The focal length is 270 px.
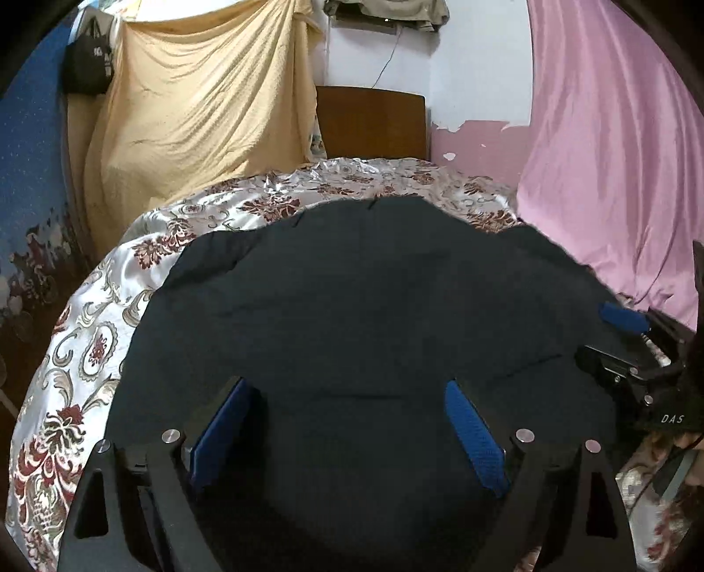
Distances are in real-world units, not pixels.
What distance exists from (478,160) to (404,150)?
0.511 m

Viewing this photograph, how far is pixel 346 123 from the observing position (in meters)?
1.329

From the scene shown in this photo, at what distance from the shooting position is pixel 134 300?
284 millimetres

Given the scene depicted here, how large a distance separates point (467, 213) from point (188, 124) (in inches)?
45.12

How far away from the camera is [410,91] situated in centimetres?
132.6

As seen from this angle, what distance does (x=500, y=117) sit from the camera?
36.14 inches

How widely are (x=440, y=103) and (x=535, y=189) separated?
1116 millimetres

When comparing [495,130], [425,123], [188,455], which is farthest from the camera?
[425,123]

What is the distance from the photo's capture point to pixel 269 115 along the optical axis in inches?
37.56

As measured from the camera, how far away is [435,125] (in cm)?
143.4

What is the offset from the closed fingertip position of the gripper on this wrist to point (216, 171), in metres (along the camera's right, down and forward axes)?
(-0.505, -0.551, 0.728)

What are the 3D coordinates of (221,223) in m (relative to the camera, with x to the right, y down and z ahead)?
(-0.279, -0.183, 0.531)

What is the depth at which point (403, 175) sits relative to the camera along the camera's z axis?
112.0 centimetres

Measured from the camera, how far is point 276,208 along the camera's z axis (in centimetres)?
60.1

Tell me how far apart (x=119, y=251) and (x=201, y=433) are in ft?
1.628

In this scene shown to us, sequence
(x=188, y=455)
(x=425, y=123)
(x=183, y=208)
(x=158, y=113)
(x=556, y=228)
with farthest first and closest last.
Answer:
(x=425, y=123)
(x=158, y=113)
(x=556, y=228)
(x=183, y=208)
(x=188, y=455)

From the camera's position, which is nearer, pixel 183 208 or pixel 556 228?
pixel 183 208

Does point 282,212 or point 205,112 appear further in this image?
point 205,112

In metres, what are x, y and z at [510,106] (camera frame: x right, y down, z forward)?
(0.750, -0.926, 0.828)

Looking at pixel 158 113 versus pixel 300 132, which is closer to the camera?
pixel 158 113

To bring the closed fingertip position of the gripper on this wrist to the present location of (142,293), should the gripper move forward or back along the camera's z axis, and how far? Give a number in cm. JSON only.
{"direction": "forward", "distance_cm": 16.8}

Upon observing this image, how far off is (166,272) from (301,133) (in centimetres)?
127.7

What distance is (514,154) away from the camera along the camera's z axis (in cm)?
91.8

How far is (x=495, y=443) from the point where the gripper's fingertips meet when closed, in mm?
80

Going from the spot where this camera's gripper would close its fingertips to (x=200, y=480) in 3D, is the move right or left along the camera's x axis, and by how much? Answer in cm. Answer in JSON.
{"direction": "left", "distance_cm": 4.3}

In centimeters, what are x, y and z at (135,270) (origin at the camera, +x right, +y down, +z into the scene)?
(-33.7, -5.7, 33.0)

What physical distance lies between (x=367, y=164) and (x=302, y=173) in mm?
353
